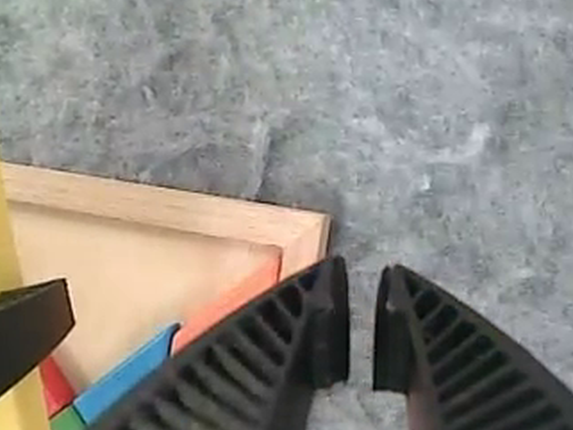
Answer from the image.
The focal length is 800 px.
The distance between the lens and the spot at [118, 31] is 9.5in.
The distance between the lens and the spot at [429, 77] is 8.5in.
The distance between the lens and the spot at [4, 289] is 7.2in.
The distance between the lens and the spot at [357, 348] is 8.7in.
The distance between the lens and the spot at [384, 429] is 8.6in.
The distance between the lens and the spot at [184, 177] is 9.2in.
